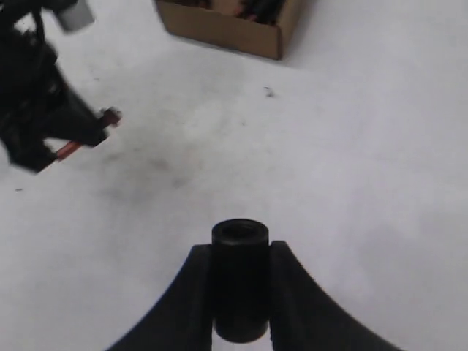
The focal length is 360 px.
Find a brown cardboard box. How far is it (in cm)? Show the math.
Pixel: (213, 25)
Edges: (167, 29), (294, 29)
Apparent size = 294 - 167 = 127 px
True size ≈ 14.2 cm
Distance = focal length × true size / apparent size = 360 × 14.2 / 127 = 40.3 cm
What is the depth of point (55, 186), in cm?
34.7
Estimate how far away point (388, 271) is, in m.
0.30
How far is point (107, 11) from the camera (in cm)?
42.9
